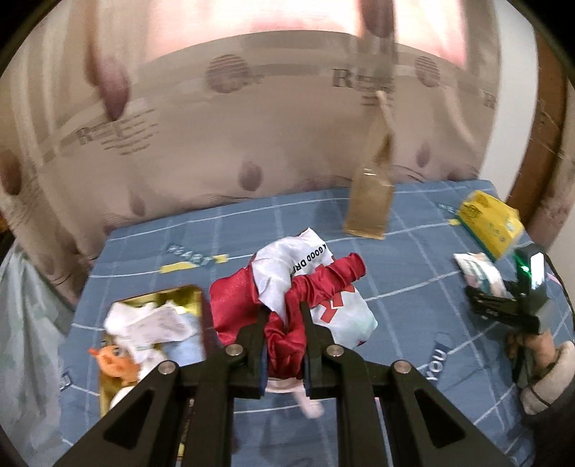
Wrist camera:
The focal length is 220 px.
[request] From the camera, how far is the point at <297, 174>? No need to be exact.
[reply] About 19 inches.
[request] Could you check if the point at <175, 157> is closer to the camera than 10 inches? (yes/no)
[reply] No.
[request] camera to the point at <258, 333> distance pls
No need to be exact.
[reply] About 3 inches.
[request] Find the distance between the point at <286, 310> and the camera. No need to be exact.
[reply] About 4 inches.
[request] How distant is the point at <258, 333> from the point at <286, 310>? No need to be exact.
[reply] About 1 inch.
